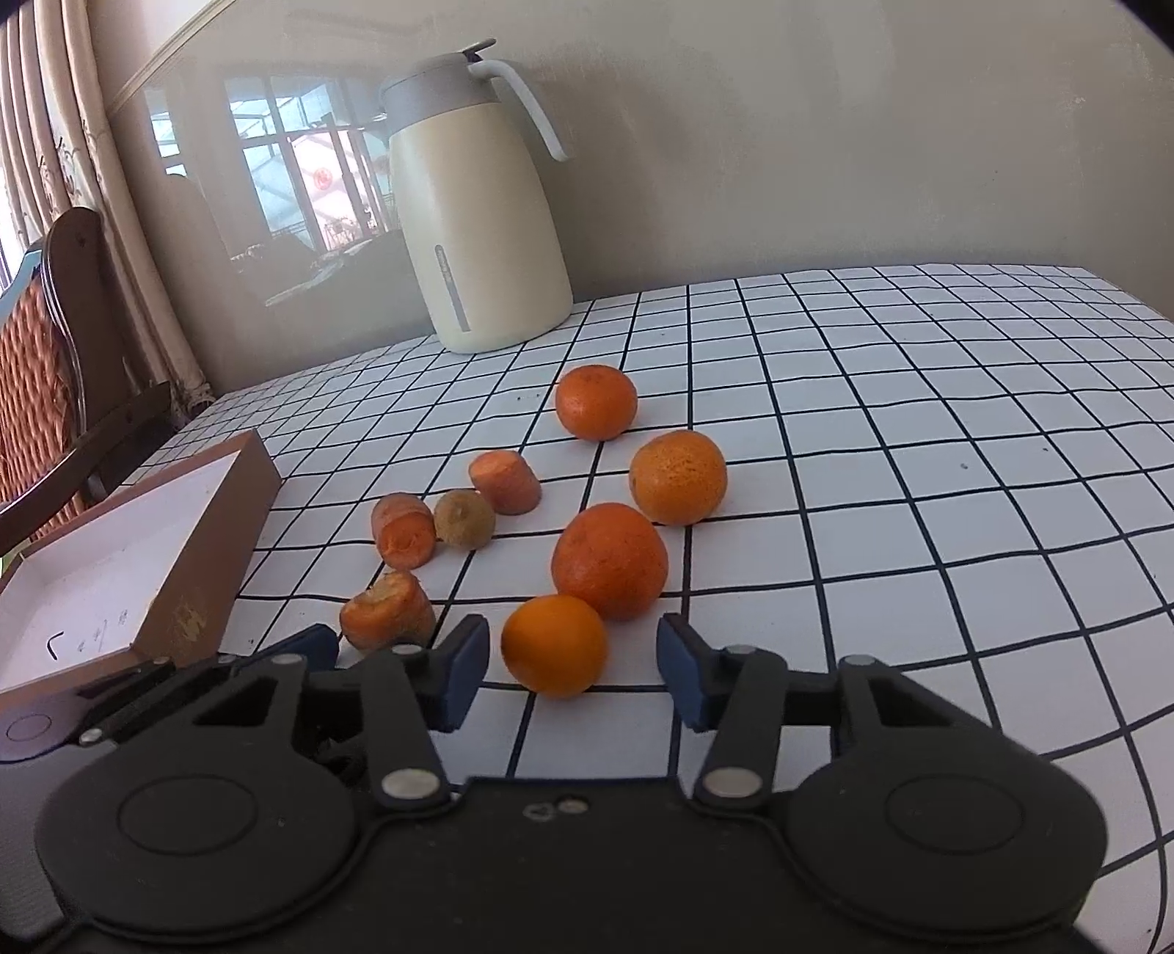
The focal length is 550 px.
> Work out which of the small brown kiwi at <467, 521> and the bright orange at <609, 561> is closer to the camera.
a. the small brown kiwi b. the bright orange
b
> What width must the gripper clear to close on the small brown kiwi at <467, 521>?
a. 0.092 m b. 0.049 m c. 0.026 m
c
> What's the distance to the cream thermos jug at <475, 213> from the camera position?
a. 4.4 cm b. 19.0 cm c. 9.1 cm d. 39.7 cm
d
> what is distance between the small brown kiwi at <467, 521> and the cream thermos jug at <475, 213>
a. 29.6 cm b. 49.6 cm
a
